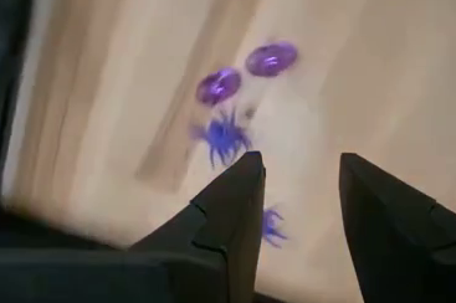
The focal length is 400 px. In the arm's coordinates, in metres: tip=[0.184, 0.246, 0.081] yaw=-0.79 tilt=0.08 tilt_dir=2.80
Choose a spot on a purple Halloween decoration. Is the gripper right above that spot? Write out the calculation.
Purple Halloween decoration: at (224, 135)
Going straight down, the gripper lands at: (305, 74)
Error right in the image ≈ -0.041 m
Error up in the image ≈ -0.033 m
Image right, in the arm's axes = (cos(yaw), sin(yaw)) = (cos(-0.79), sin(-0.79)) = (0.704, -0.710)
Image up, in the arm's axes = (-sin(yaw), cos(yaw)) = (0.710, 0.704)
Move = error right × image right + error up × image up = -0.041 × (0.704, -0.710) + (-0.033) × (0.710, 0.704) = (-0.052, 0.006) m
Target = tip + move = (0.184, 0.246) + (-0.052, 0.006) = (0.132, 0.252) m
Length of the move = √((-0.052)² + 0.006²) = 0.052 m
Lined up (within 0.02 m)? 0.052 ≥ 0.02, so no
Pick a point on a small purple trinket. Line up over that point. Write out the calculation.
Small purple trinket: at (273, 56)
Going straight down, the gripper lands at: (305, 74)
Error right in the image ≈ -0.015 m
Error up in the image ≈ 0.009 m
Image right, in the arm's axes = (cos(yaw), sin(yaw)) = (cos(-0.79), sin(-0.79)) = (0.704, -0.710)
Image up, in the arm's axes = (-sin(yaw), cos(yaw)) = (0.710, 0.704)
Move = error right × image right + error up × image up = -0.015 × (0.704, -0.710) + 0.009 × (0.710, 0.704) = (-0.004, 0.017) m
Target = tip + move = (0.184, 0.246) + (-0.004, 0.017) = (0.180, 0.263) m
Length of the move = √((-0.004)² + 0.017²) = 0.017 m
Lined up already (within 0.02 m)? 0.017 < 0.02, so yes
